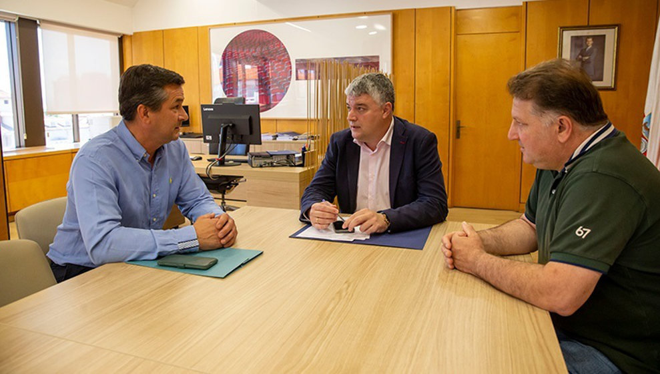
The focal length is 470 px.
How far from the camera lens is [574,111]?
52.2 inches

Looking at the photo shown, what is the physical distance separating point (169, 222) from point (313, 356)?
314 cm

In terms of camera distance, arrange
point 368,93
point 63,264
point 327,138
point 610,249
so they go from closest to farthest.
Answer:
point 610,249, point 63,264, point 368,93, point 327,138

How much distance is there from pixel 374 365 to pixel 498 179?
5.35 m

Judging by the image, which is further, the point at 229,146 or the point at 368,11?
the point at 368,11

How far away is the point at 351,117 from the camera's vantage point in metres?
2.38

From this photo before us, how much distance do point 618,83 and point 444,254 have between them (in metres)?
4.95

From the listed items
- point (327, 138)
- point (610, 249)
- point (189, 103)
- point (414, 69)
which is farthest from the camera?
point (189, 103)

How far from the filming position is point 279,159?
4016 millimetres

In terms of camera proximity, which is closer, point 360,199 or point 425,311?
point 425,311

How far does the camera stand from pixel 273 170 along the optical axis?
382 cm

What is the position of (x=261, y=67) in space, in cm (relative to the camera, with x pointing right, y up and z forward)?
(-97, 168, 660)

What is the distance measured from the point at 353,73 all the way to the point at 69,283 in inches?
115

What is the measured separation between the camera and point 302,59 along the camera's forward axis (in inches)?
251

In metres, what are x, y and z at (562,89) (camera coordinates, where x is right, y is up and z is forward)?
(0.65, 0.27, 1.32)

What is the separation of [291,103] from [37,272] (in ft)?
17.0

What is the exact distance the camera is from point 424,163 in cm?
231

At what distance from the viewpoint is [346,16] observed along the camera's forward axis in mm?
6094

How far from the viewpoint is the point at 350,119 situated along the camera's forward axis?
7.84ft

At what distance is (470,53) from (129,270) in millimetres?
5236

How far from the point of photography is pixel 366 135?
238 cm

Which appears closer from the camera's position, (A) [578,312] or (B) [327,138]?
(A) [578,312]

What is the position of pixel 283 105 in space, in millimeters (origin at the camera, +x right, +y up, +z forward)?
(-654, 1136, 6574)
